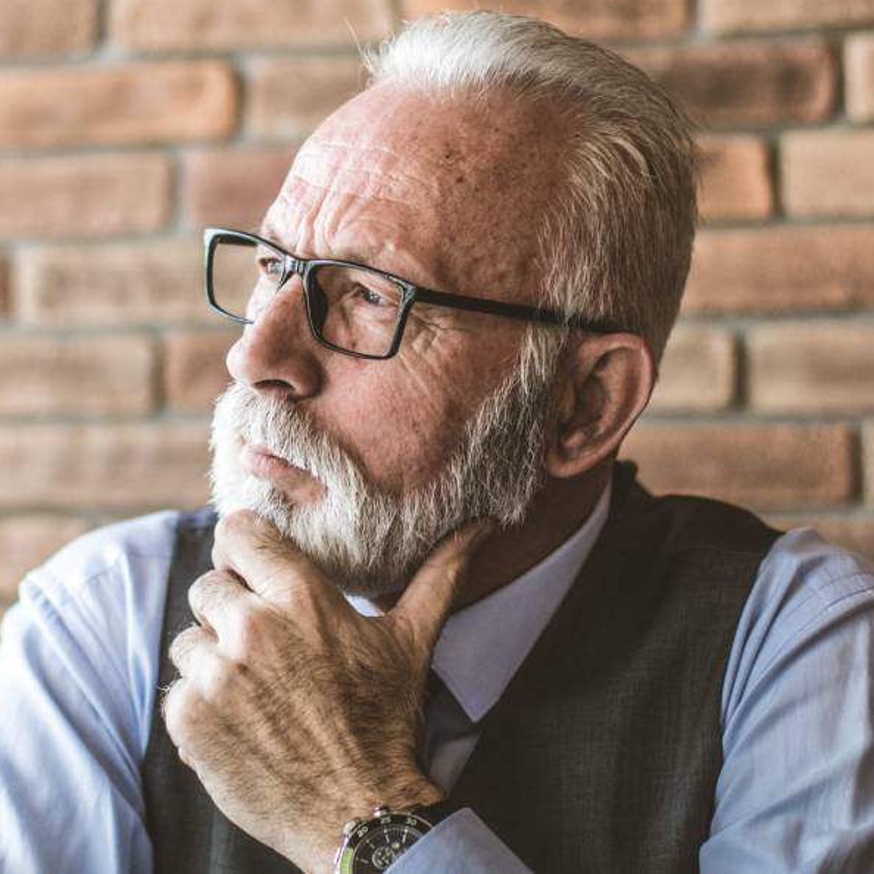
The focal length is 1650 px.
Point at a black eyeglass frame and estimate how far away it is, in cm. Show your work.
Location: (403, 286)
Edges: (202, 261), (623, 328)
Apparent size = sqrt((623 - 202)^2 + (328 - 261)^2) = 426 px
Physical size: about 18.6 cm
Distance from the camera = focal length * physical size / apparent size = 1650 * 18.6 / 426 = 72.0 cm
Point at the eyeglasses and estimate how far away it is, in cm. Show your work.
Location: (340, 293)
Edges: (209, 272), (618, 328)
Apparent size = sqrt((618 - 209)^2 + (328 - 272)^2) = 413 px
Physical size: about 18.0 cm
Distance from the camera = focal length * physical size / apparent size = 1650 * 18.0 / 413 = 71.9 cm
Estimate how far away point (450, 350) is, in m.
0.72
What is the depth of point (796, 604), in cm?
71.3
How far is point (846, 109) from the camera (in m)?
0.88
